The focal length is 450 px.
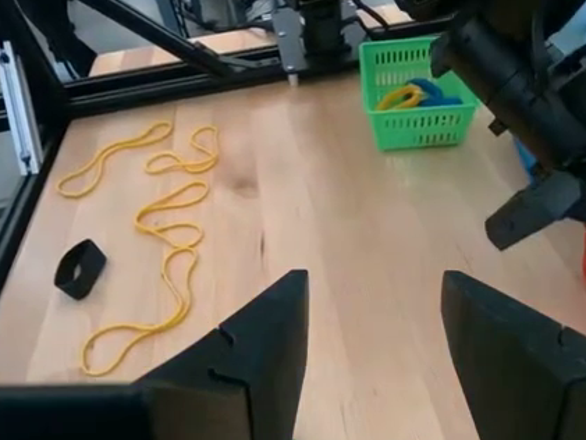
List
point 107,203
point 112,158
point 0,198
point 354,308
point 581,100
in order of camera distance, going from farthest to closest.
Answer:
point 0,198, point 112,158, point 107,203, point 354,308, point 581,100

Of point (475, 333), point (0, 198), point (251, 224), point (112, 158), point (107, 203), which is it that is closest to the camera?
point (475, 333)

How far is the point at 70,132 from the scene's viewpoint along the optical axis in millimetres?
596

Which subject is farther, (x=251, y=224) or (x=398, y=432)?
(x=251, y=224)

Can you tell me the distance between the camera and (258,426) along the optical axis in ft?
0.207

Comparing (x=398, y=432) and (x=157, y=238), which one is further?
(x=157, y=238)

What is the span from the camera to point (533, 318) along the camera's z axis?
0.075 metres

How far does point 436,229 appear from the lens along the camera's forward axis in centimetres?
38.9

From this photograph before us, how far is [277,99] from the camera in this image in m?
0.580

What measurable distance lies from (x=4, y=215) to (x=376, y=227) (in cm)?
37.8

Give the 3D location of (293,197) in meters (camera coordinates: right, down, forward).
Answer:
(0.001, -0.023, 0.448)

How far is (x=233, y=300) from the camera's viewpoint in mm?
374

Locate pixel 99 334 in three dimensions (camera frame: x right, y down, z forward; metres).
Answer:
(-0.151, 0.090, 0.373)

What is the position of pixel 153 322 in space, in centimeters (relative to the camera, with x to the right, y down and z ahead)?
(-10.9, 8.1, 37.3)

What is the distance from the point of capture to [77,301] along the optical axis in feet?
1.316

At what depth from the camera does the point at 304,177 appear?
1.526 feet

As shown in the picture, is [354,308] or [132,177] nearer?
[354,308]

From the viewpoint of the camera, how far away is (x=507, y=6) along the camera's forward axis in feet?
0.797

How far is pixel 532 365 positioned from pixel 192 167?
469mm

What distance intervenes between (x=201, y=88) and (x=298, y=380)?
56.8 cm

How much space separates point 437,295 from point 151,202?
29.7 cm

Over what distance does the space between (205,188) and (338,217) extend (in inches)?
5.76

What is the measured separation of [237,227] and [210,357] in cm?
36.7
